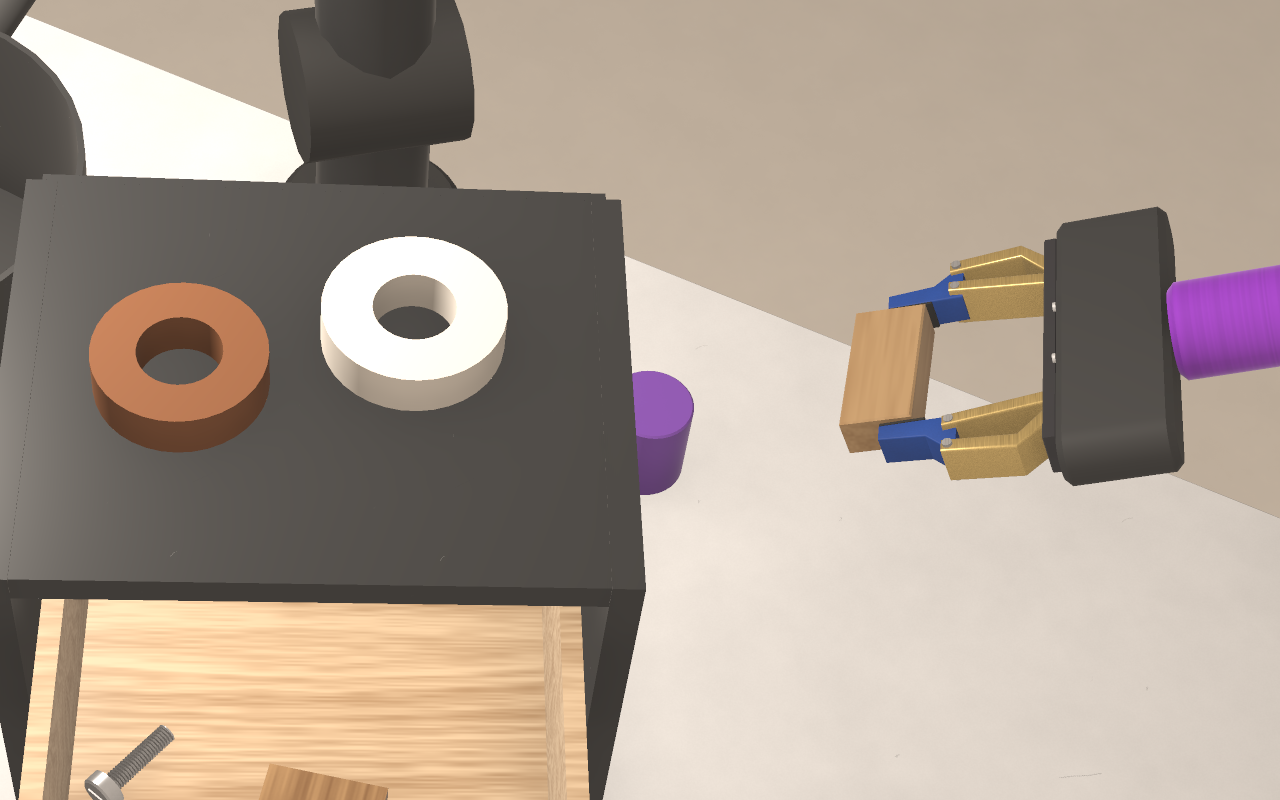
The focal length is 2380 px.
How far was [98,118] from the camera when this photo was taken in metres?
1.270

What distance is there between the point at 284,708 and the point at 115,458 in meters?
0.127

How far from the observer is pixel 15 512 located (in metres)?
0.854

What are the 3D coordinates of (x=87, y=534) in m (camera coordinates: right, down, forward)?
(-0.198, 0.048, 0.852)

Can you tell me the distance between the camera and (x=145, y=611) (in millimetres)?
952

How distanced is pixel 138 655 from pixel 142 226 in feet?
0.556

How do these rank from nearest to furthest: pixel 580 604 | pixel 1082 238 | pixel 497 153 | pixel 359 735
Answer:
pixel 580 604 < pixel 359 735 < pixel 1082 238 < pixel 497 153

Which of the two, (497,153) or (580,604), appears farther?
(497,153)

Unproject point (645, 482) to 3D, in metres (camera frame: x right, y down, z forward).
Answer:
(0.003, 0.040, 1.150)

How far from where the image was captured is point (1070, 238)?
1.107m

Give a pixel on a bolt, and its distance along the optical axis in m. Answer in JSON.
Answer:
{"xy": [127, 767], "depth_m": 0.897}

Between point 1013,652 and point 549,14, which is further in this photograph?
point 549,14

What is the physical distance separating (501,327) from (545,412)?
0.036 metres

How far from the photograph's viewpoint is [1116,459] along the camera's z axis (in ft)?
3.314

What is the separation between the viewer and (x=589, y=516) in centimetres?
88.1

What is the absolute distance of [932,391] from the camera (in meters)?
1.219

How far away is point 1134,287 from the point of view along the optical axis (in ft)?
3.505

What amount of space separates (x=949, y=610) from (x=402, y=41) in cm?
37.2

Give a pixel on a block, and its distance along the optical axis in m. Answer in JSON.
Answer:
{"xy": [886, 373], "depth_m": 1.089}
